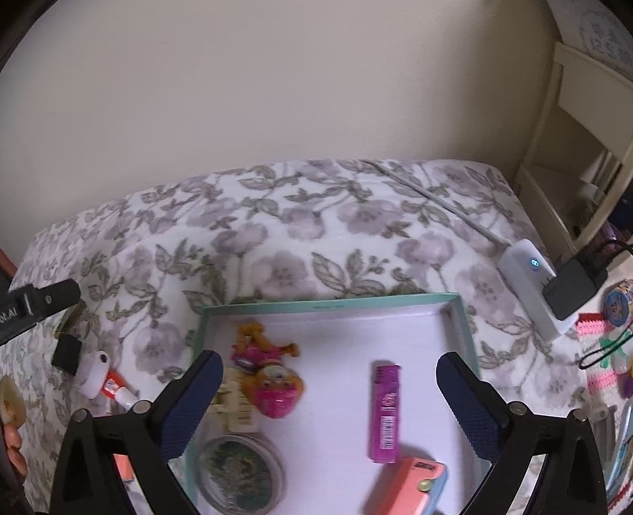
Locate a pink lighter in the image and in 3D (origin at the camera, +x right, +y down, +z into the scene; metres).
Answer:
(385, 413), at (0.051, 0.117, 0.165)

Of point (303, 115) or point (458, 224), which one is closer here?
point (458, 224)

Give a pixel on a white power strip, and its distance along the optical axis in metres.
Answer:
(528, 283), 0.201 metres

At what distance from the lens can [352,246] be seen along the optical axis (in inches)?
10.99

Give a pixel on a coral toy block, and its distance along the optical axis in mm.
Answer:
[402,493], 116 mm

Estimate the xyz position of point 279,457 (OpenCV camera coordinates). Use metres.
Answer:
(-0.031, 0.157, 0.159)

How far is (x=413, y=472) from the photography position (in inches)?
4.92

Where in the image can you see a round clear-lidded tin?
(238, 476)

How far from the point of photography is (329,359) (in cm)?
20.7

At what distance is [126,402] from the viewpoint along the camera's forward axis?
179mm

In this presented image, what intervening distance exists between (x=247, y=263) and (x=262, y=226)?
0.053 meters

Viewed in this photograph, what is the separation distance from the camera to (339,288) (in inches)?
9.86

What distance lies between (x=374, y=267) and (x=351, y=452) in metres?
0.177

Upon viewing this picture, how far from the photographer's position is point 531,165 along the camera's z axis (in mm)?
346

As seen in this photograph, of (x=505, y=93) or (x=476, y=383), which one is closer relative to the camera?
(x=476, y=383)

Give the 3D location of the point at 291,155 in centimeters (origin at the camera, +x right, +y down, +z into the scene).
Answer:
(-4.2, -16.4, 39.5)

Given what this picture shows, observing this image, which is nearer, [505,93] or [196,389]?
[196,389]

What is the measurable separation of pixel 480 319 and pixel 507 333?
0.118ft

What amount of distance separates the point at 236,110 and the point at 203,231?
19.2cm

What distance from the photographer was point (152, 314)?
0.829 feet

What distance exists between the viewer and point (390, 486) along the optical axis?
0.416 feet

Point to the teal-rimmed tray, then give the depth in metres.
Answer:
(327, 305), 0.214 metres

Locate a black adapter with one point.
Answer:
(575,285)
